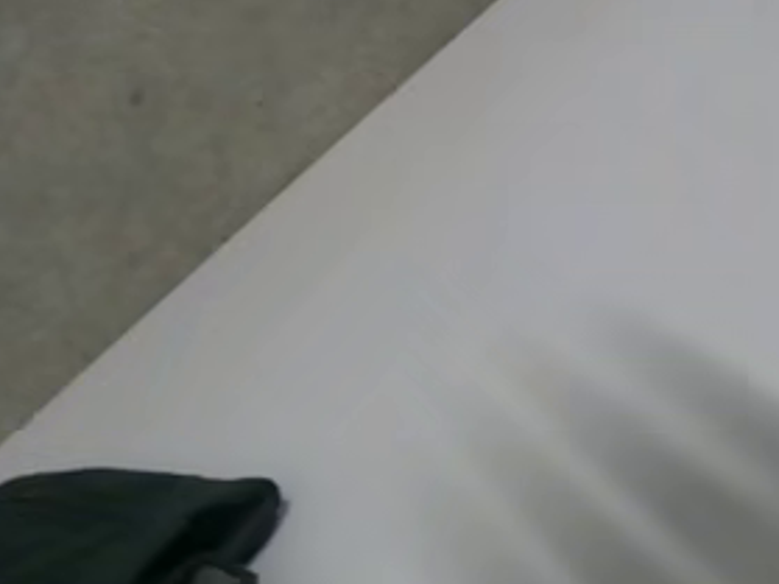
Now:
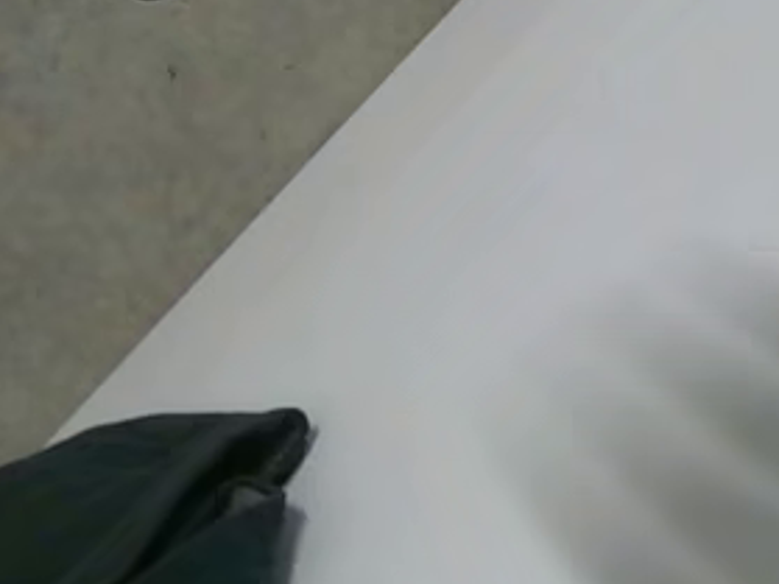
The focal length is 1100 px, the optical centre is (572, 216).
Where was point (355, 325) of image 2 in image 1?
[330, 389]
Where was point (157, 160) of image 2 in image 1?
[110, 189]
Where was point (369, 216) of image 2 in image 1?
[344, 270]
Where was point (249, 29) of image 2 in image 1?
[221, 60]
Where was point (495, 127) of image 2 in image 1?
[488, 188]
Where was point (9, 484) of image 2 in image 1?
out of view
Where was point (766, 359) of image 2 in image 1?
out of view
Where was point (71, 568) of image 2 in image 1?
out of view
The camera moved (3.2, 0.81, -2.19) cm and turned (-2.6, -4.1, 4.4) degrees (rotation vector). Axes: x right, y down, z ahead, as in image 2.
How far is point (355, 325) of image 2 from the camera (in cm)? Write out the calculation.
Match in image 1: (330, 389)
Lens distortion: small
With the camera's turn undone = (330, 389) rotated by (2.6, 4.1, -4.4) degrees = (424, 351)
Parallax in x = 424 - 355 = 69 px
Pixels from centre = 424 - 572 = -148 px
Depth = (focal length * move right - pixels from centre * move ahead) / parallax = (1100 * 3.2 - (-148) * (-2.19)) / 69 = (3520 - 324.12) / 69 = 3195.88 / 69 = 46.3 cm
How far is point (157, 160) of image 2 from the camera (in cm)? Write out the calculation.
Match in image 1: (110, 189)
Lens distortion: small
With the camera's turn undone = (110, 189) rotated by (2.6, 4.1, -4.4) degrees = (197, 172)
Parallax in x = 197 - 157 = 40 px
Pixels from centre = 197 - 572 = -375 px
Depth = (focal length * move right - pixels from centre * move ahead) / parallax = (1100 * 3.2 - (-375) * (-2.19)) / 40 = (3520 - 821.25) / 40 = 2698.75 / 40 = 67.5 cm
